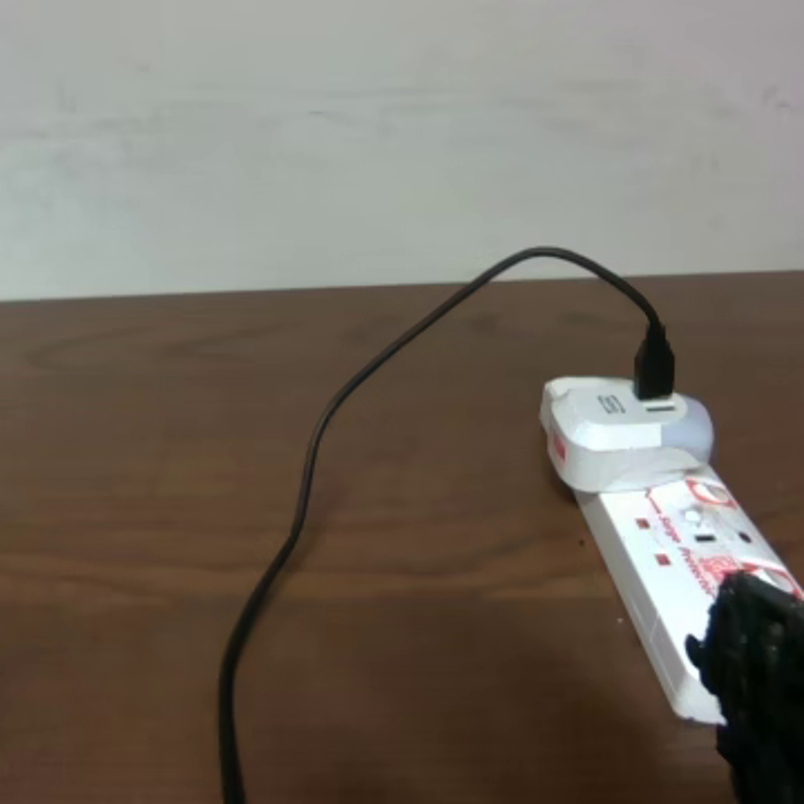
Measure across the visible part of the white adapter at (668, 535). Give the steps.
Real span ≈ 6.6 cm
Edge pixels: (608, 565), (735, 504)
Apparent span = √((735 − 608)² + (565 − 504)²) = 141 px
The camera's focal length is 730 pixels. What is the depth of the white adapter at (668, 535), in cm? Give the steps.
Depth = focal length × real span / apparent span = 730 × 6.6 / 141 = 34.2 cm
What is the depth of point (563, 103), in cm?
54.4
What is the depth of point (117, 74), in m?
0.541
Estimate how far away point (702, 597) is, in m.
0.281
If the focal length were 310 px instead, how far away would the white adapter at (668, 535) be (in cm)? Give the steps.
Depth = focal length × real span / apparent span = 310 × 6.6 / 141 = 14.5 cm
